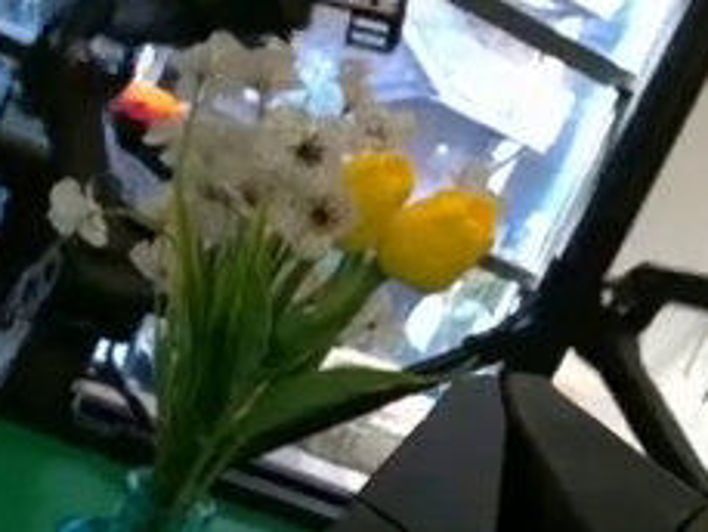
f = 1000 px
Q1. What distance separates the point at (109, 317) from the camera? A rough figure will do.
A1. About 31 inches from the camera.

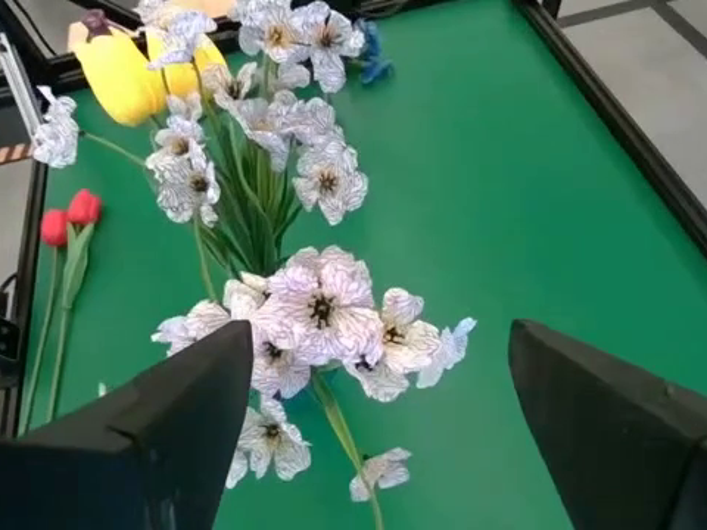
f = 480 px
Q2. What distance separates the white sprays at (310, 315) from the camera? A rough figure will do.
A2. About 6 inches from the camera.

